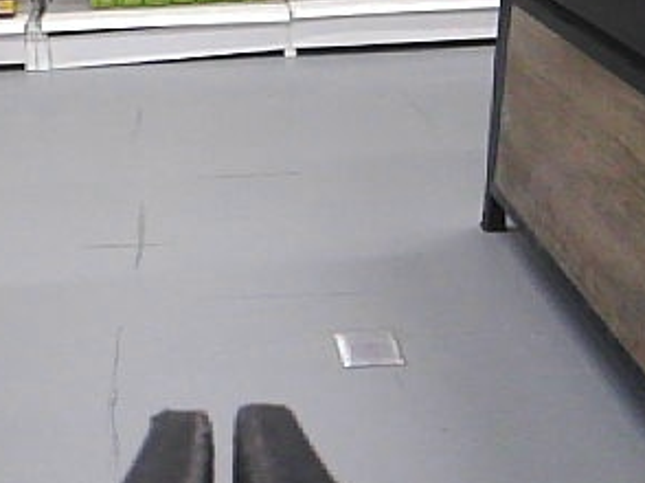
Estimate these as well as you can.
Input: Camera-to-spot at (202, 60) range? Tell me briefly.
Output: 12.8 feet or so.
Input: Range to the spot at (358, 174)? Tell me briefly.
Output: 9.4 feet or so.
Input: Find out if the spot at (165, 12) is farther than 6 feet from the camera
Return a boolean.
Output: True
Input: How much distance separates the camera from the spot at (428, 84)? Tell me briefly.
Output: 11.8 feet from the camera.
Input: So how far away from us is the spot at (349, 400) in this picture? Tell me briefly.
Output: Depth: 6.2 feet.
